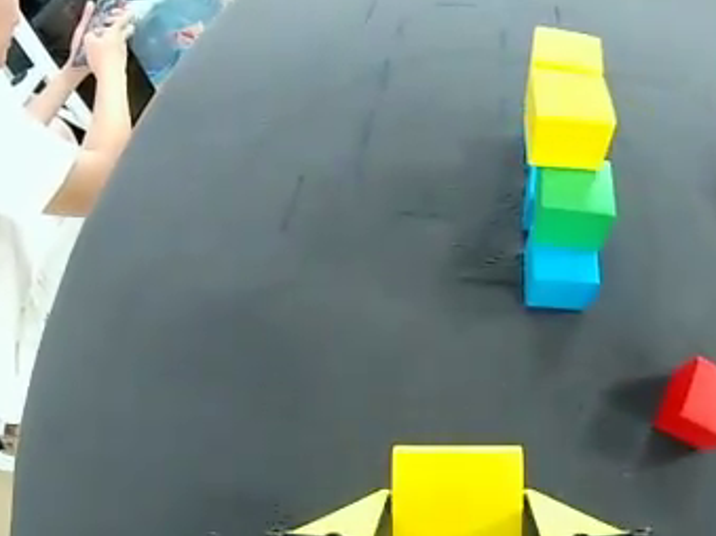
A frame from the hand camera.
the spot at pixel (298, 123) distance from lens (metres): 0.295
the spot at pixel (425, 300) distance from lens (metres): 0.214
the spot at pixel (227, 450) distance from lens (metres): 0.201
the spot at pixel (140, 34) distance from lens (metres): 1.546
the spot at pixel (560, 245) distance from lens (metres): 0.175
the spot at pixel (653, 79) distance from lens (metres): 0.262
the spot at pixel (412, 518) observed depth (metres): 0.090
